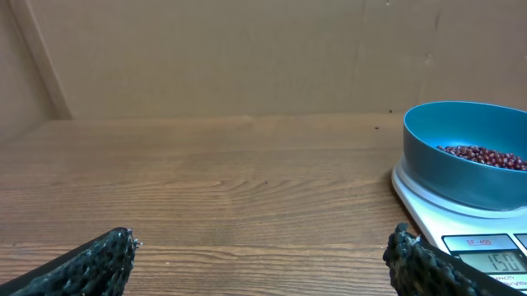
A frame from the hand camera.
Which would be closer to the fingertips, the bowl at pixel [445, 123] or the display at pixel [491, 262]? display
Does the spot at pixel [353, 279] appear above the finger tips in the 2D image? no
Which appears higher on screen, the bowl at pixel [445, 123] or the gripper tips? the bowl at pixel [445, 123]
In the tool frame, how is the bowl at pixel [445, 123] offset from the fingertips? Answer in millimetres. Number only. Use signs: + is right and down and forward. [+253, +60, +279]
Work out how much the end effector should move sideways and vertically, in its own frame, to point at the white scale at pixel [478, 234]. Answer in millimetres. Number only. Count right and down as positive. [+219, +125]
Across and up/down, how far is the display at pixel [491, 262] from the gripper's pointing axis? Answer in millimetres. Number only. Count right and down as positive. [+212, +132]
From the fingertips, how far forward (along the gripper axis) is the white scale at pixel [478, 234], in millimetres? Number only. 134
